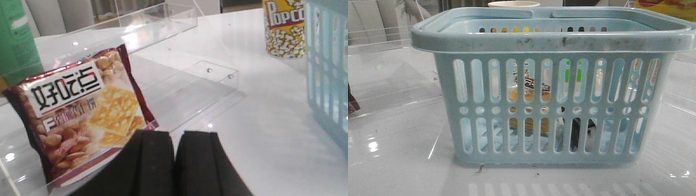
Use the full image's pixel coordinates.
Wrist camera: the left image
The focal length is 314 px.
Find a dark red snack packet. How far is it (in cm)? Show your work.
Position in the image: (80, 115)
Edge pixels: (29, 140), (139, 88)
Apparent size = √((139 - 29)² + (140 - 88)²) = 122 px
True size ≈ 13.7 cm
Distance = focal length × true size / apparent size = 314 × 13.7 / 122 = 35.3 cm
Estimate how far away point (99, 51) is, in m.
0.381
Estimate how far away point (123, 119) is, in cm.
37.9
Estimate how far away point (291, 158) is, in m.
0.360
